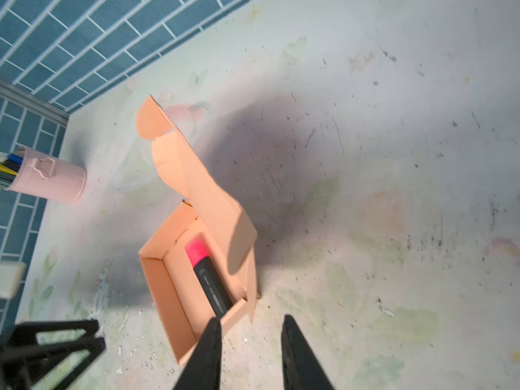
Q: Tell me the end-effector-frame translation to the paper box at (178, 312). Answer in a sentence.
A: It's 3.6 in left, 7.0 in down and 5.7 in forward in the gripper's frame.
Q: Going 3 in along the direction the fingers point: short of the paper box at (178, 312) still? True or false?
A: True.
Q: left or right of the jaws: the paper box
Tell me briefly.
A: It's left for the paper box.
